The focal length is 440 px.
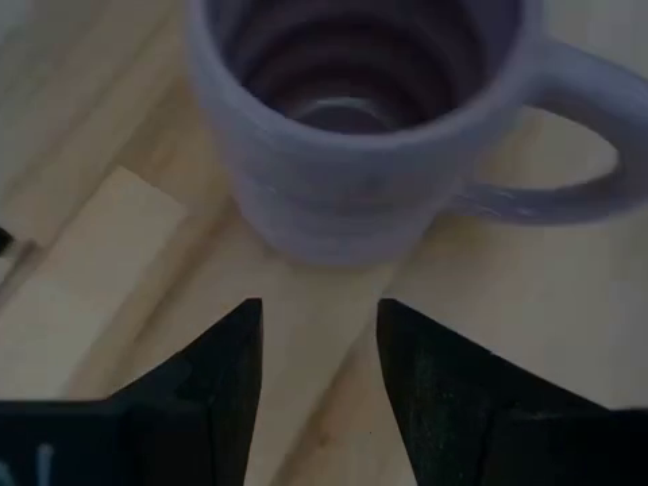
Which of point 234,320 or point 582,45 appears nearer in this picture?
point 234,320

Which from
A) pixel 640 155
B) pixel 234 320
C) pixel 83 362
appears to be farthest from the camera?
pixel 83 362

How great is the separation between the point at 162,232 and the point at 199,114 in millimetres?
60

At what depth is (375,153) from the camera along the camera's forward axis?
0.093 meters

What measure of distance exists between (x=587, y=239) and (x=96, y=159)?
0.738ft

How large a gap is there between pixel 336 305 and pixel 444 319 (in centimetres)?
4.5

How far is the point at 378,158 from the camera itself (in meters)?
0.094

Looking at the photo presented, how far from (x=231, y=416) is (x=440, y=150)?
0.225 feet

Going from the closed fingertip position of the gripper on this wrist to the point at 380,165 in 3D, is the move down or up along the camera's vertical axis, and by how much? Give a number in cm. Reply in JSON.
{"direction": "up", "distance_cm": 3.7}

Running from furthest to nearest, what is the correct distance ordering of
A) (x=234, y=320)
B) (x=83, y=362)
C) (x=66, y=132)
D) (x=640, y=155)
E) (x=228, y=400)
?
(x=66, y=132) → (x=83, y=362) → (x=640, y=155) → (x=234, y=320) → (x=228, y=400)

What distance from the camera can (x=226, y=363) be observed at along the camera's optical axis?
6.9cm

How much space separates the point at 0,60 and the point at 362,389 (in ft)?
0.786

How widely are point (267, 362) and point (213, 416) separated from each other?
126 mm

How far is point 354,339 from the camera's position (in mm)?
184

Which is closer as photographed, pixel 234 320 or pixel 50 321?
pixel 234 320

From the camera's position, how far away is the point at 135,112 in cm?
20.5

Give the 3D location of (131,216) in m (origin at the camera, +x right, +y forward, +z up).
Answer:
(-0.088, 0.193, 0.012)

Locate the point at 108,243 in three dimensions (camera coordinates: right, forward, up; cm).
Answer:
(-9.7, 19.0, 0.0)

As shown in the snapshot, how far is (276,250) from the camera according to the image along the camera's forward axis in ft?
0.624

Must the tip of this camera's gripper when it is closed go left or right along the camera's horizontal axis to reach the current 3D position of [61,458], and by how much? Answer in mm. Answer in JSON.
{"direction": "left", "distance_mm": 22}

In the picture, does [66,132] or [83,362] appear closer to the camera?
[83,362]

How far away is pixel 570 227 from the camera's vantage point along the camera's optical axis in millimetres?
198

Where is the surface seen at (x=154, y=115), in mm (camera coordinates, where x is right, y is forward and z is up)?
(-82, 205, 62)

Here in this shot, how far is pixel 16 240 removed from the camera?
18.9cm

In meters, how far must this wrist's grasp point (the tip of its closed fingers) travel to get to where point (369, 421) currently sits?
0.086

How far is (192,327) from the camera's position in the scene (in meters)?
0.183

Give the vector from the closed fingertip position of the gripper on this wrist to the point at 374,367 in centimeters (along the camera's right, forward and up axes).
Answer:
(2.0, 7.2, -3.1)
